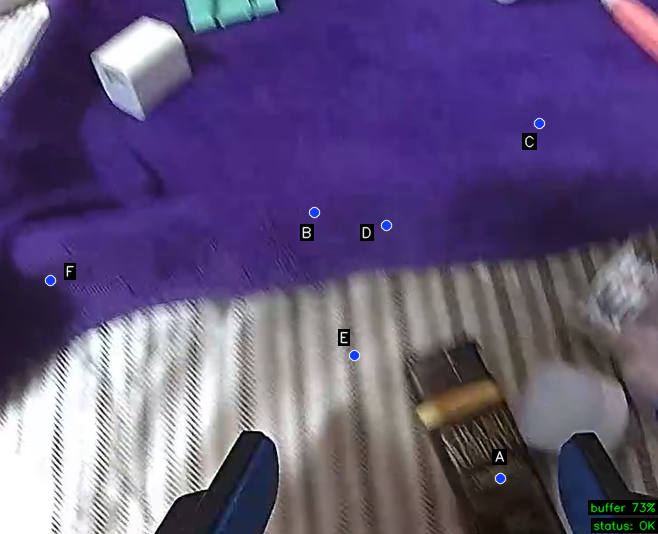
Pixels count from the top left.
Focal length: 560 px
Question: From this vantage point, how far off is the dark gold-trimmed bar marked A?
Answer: about 0.126 m

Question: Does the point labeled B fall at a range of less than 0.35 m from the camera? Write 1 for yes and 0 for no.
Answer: 1

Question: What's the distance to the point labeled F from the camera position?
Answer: about 0.149 m

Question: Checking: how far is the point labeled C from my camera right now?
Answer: about 0.196 m

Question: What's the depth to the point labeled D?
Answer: about 0.150 m

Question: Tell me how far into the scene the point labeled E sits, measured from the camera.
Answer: about 0.158 m

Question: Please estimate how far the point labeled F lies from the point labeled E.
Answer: about 0.093 m

